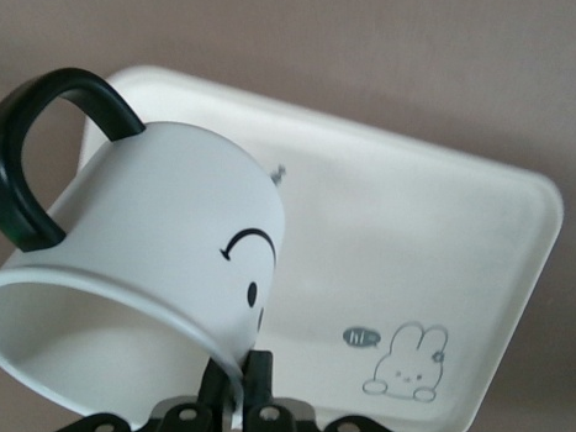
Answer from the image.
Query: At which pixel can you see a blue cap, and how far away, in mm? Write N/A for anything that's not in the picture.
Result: N/A
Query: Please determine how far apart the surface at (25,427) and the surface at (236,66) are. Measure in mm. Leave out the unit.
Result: 279
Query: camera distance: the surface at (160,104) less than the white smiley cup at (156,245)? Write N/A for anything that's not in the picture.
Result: nope
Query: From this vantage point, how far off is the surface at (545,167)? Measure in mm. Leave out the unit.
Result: 323
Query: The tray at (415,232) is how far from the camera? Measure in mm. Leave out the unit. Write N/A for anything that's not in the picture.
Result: 320
